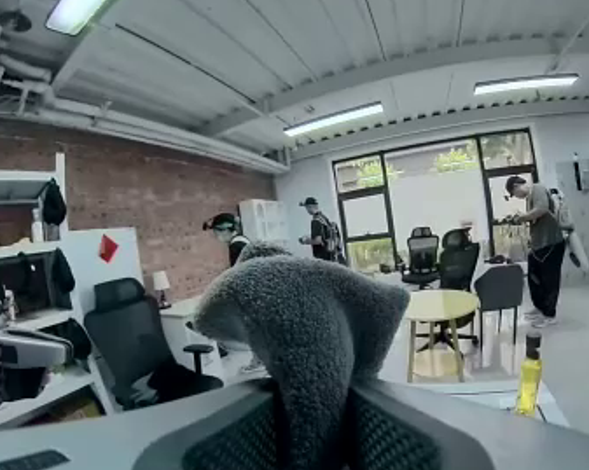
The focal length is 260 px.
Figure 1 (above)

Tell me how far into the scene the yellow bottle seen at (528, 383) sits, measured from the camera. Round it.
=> About 0.4 m.
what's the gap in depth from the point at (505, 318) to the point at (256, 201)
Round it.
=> About 1.7 m.
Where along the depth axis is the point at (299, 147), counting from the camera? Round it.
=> About 5.0 m.
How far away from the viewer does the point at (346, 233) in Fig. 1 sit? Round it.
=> About 5.1 m.
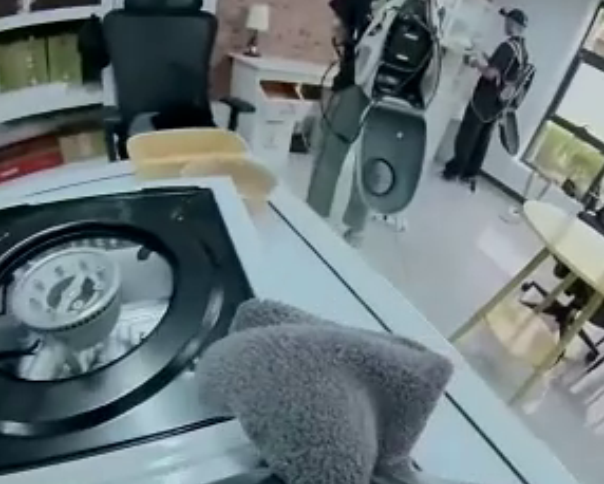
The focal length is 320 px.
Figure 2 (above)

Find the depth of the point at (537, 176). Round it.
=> About 3.4 m.
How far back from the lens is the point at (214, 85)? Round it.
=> About 2.5 m.
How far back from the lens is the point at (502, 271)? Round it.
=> About 2.1 m.
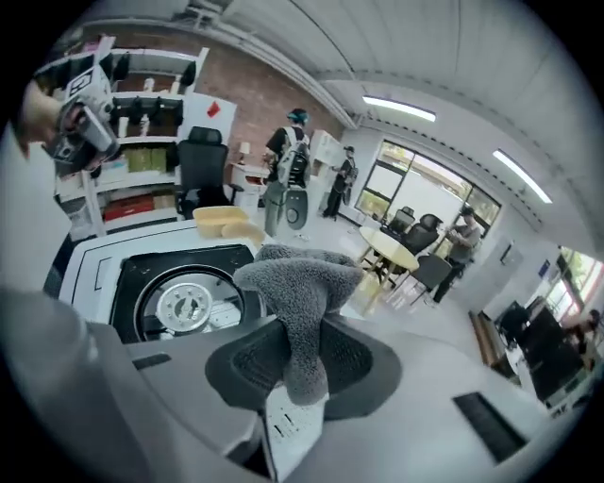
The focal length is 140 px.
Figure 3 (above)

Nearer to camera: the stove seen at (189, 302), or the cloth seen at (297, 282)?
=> The cloth.
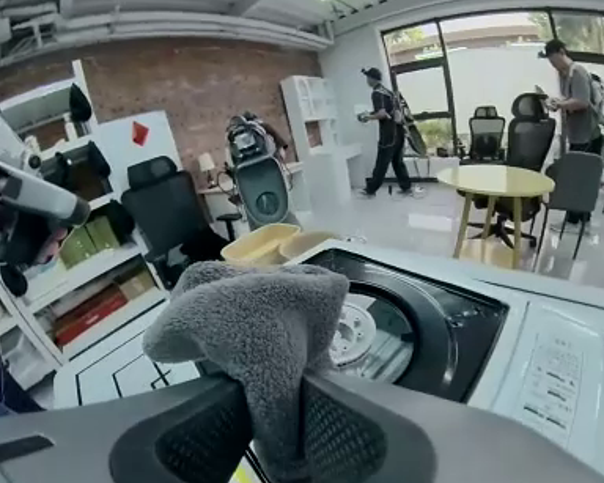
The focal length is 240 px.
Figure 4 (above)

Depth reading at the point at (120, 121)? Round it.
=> About 1.4 m.
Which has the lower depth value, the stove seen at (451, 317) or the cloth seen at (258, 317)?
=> The cloth.
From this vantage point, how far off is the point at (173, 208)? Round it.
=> About 1.6 m.
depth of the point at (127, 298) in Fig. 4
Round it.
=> About 1.7 m.
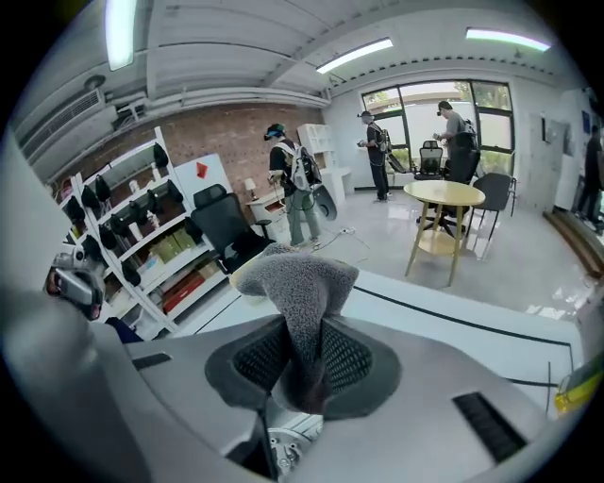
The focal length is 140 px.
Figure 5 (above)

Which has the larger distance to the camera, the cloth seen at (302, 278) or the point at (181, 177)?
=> The point at (181, 177).
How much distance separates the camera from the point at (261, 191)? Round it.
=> About 2.6 m.
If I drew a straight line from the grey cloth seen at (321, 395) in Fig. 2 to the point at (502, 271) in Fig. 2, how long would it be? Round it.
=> About 2.5 m.
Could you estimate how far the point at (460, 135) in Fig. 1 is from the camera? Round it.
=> About 4.0 m.
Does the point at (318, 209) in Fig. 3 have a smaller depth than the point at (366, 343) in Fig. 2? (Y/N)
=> N.
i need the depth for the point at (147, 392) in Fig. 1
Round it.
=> About 1.4 m.
